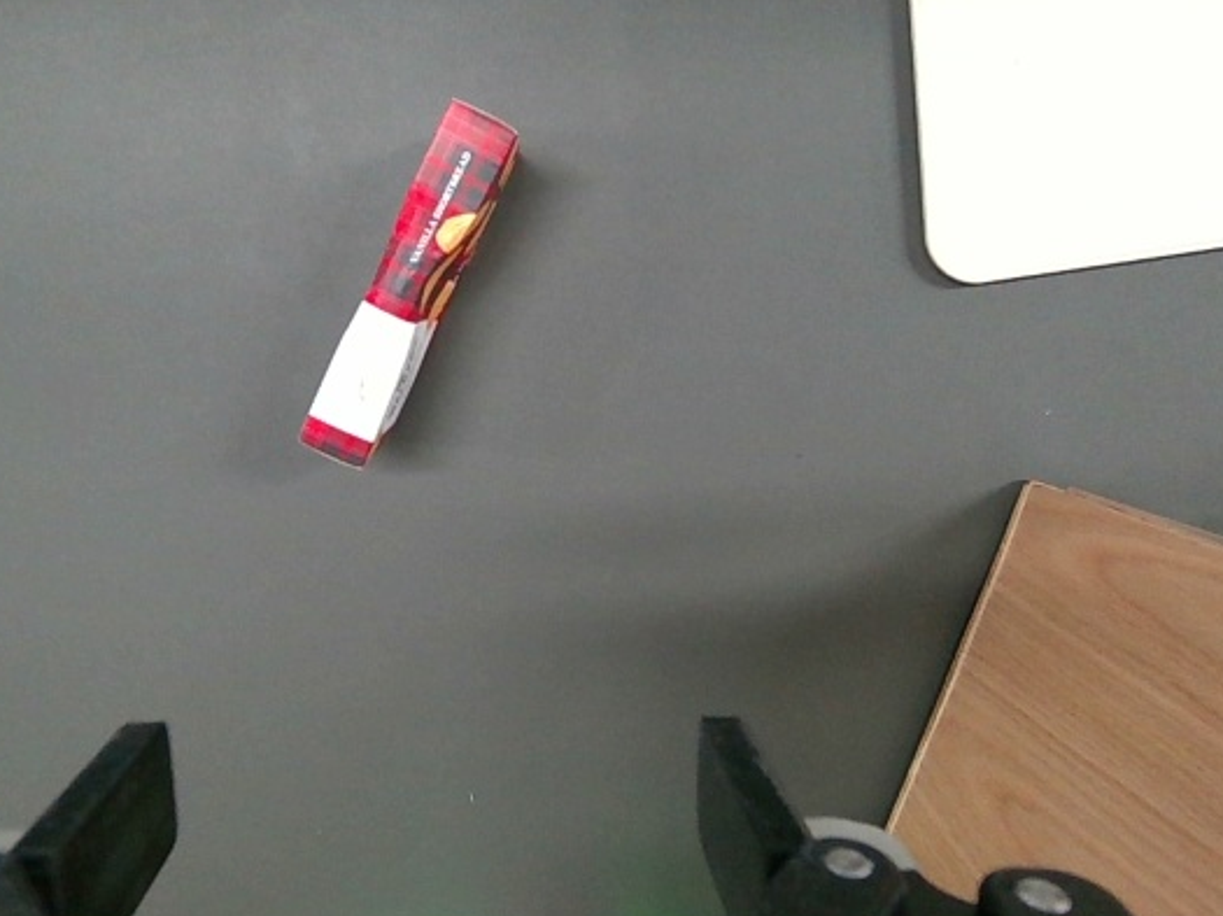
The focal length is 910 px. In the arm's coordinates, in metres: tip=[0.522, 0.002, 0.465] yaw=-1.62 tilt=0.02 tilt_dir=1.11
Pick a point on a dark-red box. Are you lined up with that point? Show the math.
Dark-red box: pixel (413, 283)
Where the gripper would land: (489, 407)
Offset right in the image ≈ -0.037 m
Offset up in the image ≈ 0.083 m
Image right, in the arm's axes = (cos(yaw), sin(yaw)) = (cos(-1.62), sin(-1.62)) = (-0.049, -0.999)
Image up, in the arm's axes = (-sin(yaw), cos(yaw)) = (0.999, -0.049)
Move = offset right · image right + offset up · image up = -0.037 · (-0.049, -0.999) + 0.083 · (0.999, -0.049) = (0.085, 0.033) m
New position = tip + move = (0.522, 0.002) + (0.085, 0.033) = (0.607, 0.035) m
Length of the move = √(0.085² + 0.033²) = 0.091 m
Lined up (within 0.02 m)? 0.091 ≥ 0.02, so no
